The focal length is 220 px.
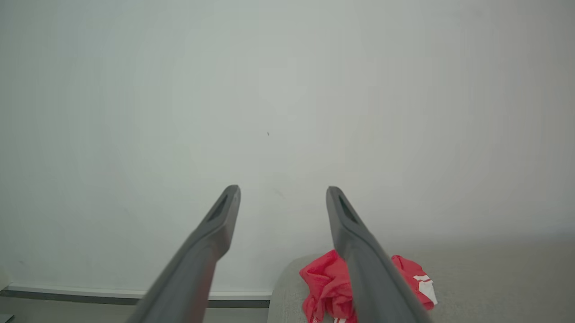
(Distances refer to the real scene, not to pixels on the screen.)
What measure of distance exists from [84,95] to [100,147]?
135 mm

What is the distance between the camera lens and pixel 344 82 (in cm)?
45.8

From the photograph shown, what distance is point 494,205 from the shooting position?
1.678 ft

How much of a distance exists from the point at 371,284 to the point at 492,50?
582 millimetres

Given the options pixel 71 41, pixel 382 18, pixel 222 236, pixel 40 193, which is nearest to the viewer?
pixel 222 236

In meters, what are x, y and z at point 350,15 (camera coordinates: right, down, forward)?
(0.129, -0.319, 0.411)

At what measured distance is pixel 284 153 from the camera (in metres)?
0.531

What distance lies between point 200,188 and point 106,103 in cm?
31.2

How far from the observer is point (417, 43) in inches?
16.28

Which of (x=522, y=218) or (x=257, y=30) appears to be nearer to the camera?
(x=257, y=30)

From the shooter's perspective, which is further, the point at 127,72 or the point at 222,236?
the point at 127,72

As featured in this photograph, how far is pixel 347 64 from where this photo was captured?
1.460 ft

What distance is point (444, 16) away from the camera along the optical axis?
1.279 ft

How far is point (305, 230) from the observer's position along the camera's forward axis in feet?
1.988

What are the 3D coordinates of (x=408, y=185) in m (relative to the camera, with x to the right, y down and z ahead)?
(0.303, 0.014, 0.525)

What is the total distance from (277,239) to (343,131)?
34.9 cm

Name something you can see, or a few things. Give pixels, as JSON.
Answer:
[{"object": "garment", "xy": [328, 287]}]

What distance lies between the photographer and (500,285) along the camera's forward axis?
363 mm
